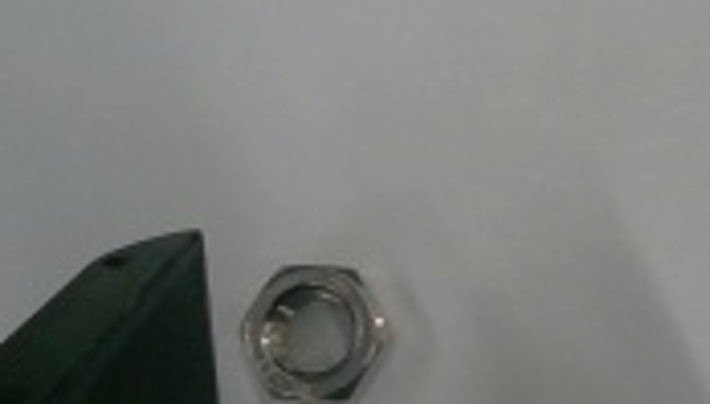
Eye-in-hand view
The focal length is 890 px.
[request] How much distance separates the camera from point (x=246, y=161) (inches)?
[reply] Around 6.3 in.
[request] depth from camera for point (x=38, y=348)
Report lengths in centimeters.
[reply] Looks like 7.7 cm.
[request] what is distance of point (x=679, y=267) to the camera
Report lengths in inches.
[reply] 5.7 in.
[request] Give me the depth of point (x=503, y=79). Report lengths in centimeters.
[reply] Point (x=503, y=79) sits about 15.7 cm away.
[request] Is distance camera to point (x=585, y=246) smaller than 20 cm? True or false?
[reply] True
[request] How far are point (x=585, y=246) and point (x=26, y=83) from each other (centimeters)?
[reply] Just about 10.5 cm.
